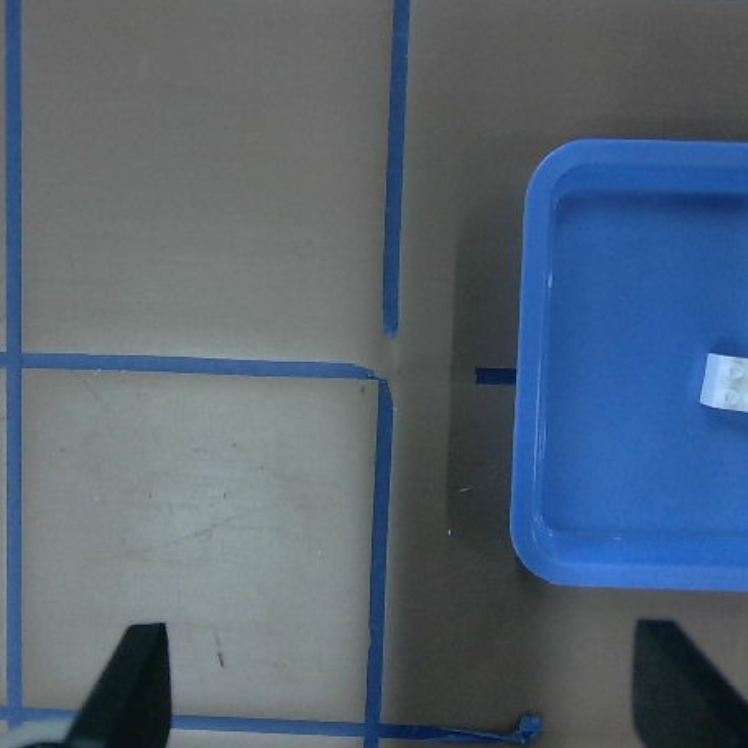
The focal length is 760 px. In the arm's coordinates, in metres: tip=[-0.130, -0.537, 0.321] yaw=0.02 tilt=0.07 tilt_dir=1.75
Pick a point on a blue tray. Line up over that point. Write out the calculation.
Blue tray: pixel (673, 253)
Where the gripper would land: (376, 422)
Offset right in the picture ≈ 0.187 m
Offset up in the picture ≈ 0.103 m
Picture right, in the arm's axes = (cos(yaw), sin(yaw)) = (cos(0.02), sin(0.02)) = (1.000, 0.020)
Picture up, in the arm's axes = (-sin(yaw), cos(yaw)) = (-0.020, 1.000)
Move = offset right × picture right + offset up × picture up = 0.187 × (1.000, 0.020) + 0.103 × (-0.020, 1.000) = (0.185, 0.107) m
New position = tip + move = (-0.130, -0.537) + (0.185, 0.107) = (0.055, -0.430) m
Length of the move = √(0.185² + 0.107²) = 0.214 m
Already lined up (within 0.02 m)? 0.214 ≥ 0.02, so no
